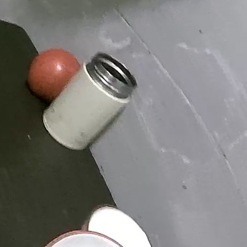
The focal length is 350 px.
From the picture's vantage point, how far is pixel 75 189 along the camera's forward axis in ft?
1.253

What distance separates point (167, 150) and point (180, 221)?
3.00 inches

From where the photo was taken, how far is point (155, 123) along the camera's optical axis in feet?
1.319

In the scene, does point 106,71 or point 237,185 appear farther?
point 106,71

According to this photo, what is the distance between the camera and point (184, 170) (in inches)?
14.60

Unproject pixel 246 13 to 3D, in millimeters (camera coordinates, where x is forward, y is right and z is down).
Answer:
(344, 131, -118)

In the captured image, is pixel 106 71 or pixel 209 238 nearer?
pixel 209 238

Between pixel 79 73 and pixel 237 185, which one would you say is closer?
pixel 237 185

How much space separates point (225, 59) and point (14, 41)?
1.065ft

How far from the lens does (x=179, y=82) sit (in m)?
0.388

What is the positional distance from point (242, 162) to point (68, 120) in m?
0.196

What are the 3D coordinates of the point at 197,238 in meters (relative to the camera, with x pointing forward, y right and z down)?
(0.347, 0.080, 0.112)

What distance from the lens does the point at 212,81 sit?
36.3 cm

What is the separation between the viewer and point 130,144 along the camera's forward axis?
419mm

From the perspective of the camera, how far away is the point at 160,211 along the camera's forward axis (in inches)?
14.97

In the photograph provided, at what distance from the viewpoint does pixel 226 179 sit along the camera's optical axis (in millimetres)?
339

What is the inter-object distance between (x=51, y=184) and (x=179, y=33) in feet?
0.725

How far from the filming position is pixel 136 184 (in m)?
0.405

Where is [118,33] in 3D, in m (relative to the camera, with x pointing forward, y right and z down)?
(0.451, -0.002, -0.117)

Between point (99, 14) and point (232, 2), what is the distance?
0.630 feet

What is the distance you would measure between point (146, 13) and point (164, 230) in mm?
254
